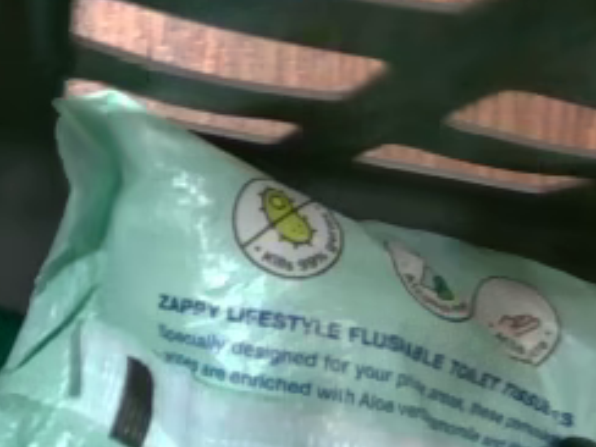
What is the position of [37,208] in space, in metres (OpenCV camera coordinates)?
(-0.036, -0.002, 0.104)

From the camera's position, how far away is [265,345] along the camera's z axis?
8.6 cm

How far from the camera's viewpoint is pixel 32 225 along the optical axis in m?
0.11

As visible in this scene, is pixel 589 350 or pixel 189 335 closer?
pixel 189 335

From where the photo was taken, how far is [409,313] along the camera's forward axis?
0.09 meters

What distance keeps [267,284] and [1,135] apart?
4.1 cm

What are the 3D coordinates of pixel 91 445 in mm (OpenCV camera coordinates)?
(-22, 24, 82)

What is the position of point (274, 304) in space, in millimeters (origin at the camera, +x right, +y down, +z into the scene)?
(-3, 9, 86)

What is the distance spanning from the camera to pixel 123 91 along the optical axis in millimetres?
82

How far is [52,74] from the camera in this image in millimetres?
79

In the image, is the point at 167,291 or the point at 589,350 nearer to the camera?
the point at 167,291

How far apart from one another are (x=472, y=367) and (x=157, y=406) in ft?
0.12

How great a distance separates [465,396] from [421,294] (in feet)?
0.04

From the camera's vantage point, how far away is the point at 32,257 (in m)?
0.11

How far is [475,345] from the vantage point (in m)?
0.10

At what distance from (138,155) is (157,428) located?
1.16 inches

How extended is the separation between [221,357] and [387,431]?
0.80 inches

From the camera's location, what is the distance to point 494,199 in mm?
107

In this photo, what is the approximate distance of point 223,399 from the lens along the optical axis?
0.284 ft

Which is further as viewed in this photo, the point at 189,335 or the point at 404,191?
the point at 404,191

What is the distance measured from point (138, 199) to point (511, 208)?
0.168 feet
